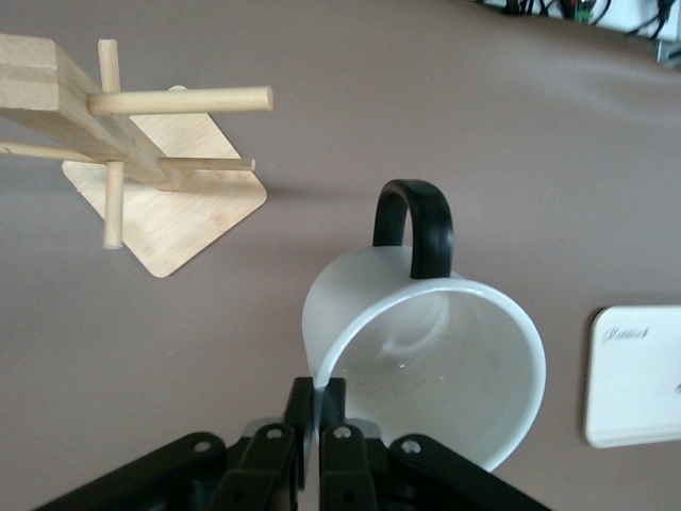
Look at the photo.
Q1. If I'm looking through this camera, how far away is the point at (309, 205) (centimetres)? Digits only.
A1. 51.1

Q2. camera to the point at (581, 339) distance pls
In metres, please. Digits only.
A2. 0.627

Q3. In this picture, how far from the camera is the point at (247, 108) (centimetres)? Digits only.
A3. 16.7

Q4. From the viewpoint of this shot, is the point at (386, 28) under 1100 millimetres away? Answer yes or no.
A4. Yes

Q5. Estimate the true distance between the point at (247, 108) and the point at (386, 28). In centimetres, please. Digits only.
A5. 43.2

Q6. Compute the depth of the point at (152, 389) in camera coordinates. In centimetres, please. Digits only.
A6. 48.1

